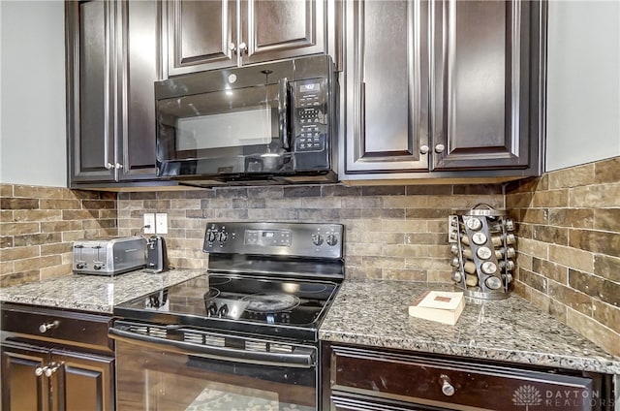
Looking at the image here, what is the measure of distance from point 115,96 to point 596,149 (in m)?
1.92

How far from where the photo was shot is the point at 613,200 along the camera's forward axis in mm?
723

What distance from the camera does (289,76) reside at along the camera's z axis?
1.15 metres

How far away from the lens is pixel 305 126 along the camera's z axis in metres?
1.15

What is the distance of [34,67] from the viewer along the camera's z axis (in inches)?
57.9

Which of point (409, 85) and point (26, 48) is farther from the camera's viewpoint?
point (26, 48)

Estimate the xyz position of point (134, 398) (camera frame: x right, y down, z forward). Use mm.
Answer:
(-637, 701, 1085)

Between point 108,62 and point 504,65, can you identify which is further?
point 108,62

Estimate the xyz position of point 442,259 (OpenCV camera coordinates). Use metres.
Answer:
(0.64, 0.26, 1.44)

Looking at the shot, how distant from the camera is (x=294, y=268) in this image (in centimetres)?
157

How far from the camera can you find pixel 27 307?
48.8 inches

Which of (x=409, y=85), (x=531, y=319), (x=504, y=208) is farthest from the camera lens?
(x=504, y=208)

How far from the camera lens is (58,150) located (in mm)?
1585

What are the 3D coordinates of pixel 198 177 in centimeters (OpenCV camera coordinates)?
(-49, -12, 132)

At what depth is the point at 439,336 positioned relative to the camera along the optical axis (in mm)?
846

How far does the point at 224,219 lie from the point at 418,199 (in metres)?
1.07

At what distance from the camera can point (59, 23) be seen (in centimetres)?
159

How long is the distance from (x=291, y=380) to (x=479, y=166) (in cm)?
98

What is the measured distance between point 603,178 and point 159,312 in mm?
1392

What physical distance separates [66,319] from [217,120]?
3.24 ft

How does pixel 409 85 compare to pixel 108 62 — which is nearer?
pixel 409 85

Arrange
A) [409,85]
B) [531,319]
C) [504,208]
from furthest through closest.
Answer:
[504,208], [409,85], [531,319]

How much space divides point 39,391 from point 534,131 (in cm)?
213
